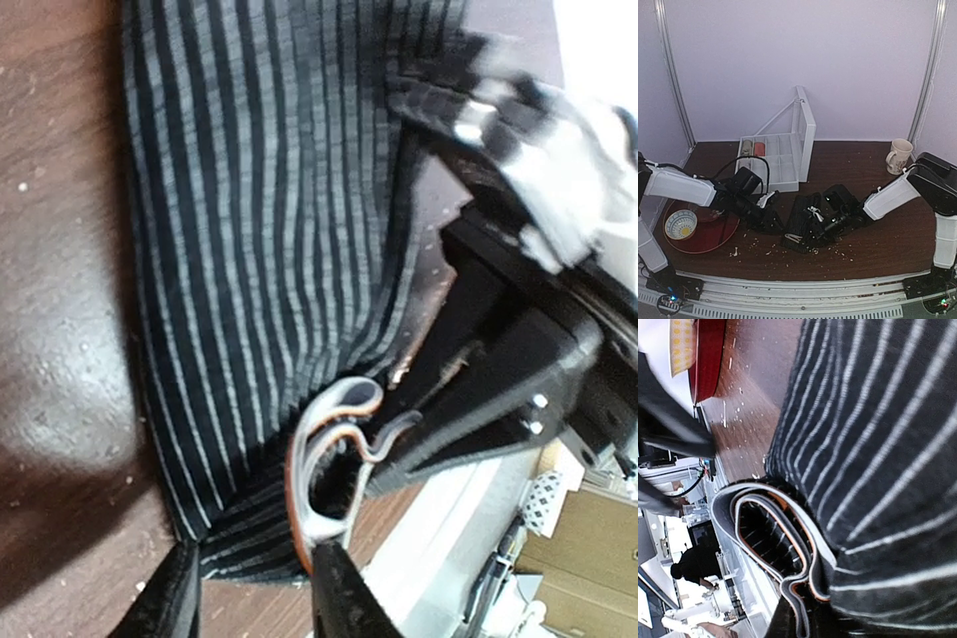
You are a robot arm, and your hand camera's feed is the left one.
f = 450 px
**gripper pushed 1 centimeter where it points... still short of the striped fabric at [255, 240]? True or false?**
True.

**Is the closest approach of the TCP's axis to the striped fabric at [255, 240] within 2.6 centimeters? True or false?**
False.

